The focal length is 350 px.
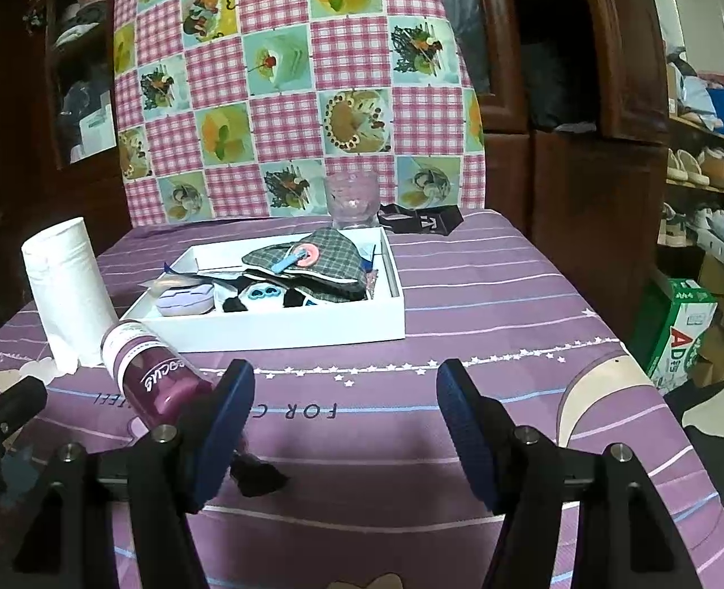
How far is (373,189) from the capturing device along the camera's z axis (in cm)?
48.1

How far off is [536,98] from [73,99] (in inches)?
43.75

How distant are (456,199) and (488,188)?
0.222 feet

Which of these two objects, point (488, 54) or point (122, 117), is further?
point (122, 117)

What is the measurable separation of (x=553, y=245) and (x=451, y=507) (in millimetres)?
628

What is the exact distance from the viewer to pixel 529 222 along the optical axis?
62.7 centimetres

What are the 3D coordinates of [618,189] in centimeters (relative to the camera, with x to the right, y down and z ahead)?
(54.5, -21.1, 56.1)

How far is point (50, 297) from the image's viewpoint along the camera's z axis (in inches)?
9.13

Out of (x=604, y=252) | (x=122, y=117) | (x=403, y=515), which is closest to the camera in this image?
(x=403, y=515)

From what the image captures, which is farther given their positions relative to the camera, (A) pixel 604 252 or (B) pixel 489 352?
(A) pixel 604 252

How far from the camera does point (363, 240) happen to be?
0.447 meters

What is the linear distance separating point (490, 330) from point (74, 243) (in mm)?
390

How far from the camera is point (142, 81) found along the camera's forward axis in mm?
493

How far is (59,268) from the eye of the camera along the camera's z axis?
0.752 ft

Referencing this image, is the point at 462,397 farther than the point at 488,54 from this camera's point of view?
No

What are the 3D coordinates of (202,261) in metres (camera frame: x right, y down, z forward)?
(-0.223, -0.045, 0.451)

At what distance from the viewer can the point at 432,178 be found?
0.595 metres

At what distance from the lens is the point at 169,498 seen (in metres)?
0.053

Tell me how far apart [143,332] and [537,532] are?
0.273 metres

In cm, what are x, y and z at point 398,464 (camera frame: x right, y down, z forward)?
(2.2, 9.8, 18.4)

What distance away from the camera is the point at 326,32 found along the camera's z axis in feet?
1.427

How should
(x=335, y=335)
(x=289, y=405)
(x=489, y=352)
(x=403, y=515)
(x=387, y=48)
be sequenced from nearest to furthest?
(x=403, y=515) < (x=289, y=405) < (x=489, y=352) < (x=335, y=335) < (x=387, y=48)

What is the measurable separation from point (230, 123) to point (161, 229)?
0.292 metres
